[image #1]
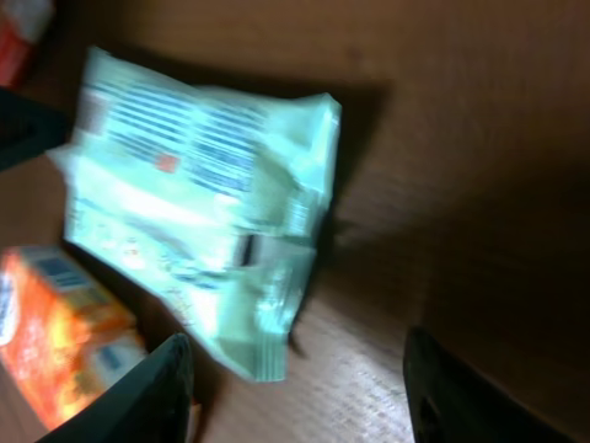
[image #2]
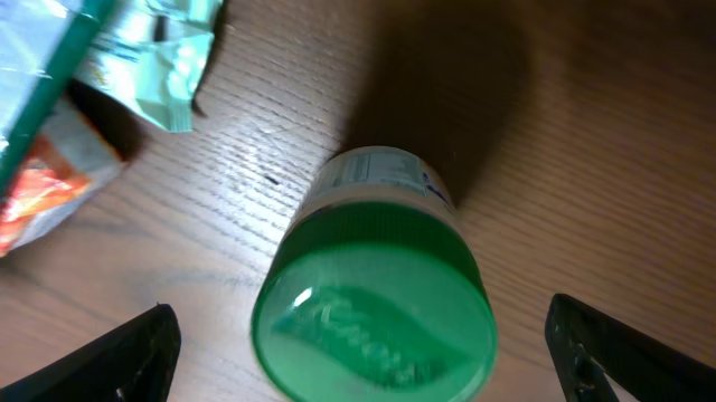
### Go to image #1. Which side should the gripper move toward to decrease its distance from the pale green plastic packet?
left

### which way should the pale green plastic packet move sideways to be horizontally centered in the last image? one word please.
right

